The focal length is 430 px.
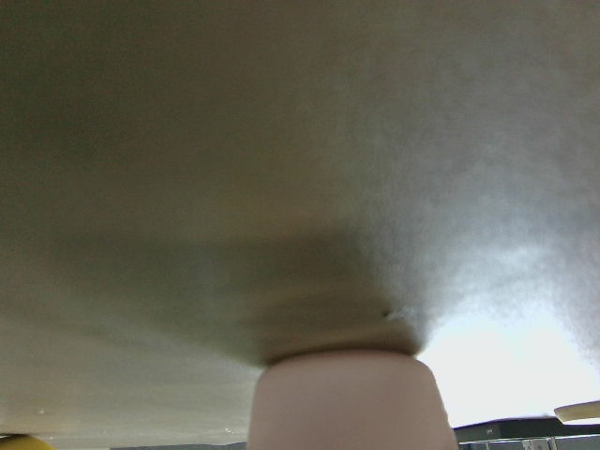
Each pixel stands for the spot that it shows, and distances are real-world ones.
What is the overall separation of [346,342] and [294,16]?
98 mm

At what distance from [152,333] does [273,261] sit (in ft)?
0.160

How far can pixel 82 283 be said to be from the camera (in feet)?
0.232

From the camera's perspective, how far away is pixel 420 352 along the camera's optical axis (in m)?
0.133

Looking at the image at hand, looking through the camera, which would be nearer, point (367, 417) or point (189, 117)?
point (189, 117)

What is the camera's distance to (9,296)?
75 mm

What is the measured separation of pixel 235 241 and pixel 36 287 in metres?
0.038

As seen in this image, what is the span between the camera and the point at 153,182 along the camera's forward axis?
0.046m

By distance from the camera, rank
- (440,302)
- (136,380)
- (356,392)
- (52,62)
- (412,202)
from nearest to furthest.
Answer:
(52,62)
(412,202)
(440,302)
(356,392)
(136,380)

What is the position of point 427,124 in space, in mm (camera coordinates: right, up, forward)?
(12, 9, 40)

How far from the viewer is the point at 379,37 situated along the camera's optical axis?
3.2 cm

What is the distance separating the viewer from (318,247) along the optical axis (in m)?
0.063

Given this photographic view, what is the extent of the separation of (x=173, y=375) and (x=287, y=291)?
9.3cm

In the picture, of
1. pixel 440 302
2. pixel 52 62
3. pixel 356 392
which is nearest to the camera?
pixel 52 62

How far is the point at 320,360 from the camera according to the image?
0.119 m

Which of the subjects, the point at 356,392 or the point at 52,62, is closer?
the point at 52,62

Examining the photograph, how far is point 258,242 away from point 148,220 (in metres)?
0.015

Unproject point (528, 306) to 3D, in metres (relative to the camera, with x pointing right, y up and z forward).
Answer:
(0.049, -0.018, 0.094)

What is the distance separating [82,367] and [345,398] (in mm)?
80

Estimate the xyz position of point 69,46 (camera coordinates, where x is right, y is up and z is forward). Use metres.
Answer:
(-0.017, 0.013, 0.031)

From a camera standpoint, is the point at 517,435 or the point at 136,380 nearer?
the point at 136,380

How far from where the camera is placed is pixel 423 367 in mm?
125

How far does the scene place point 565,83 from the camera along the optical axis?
0.036 m
